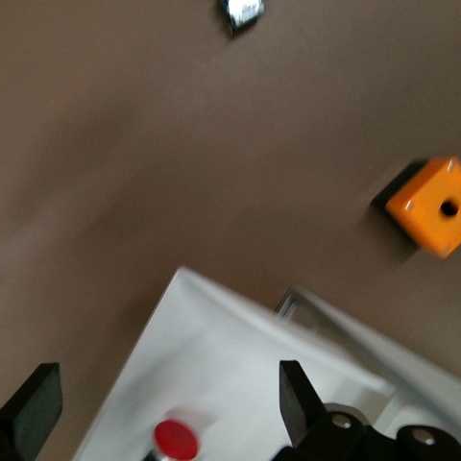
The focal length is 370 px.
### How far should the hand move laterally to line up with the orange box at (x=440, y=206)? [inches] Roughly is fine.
11 in to the right, more or less.

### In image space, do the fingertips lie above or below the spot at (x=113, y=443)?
The fingertips appear above the spot at (x=113, y=443) in the picture.

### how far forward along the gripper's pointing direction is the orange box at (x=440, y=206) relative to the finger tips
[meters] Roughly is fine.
0.23 m forward.

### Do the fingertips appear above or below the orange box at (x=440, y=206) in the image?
The fingertips appear below the orange box at (x=440, y=206) in the image.

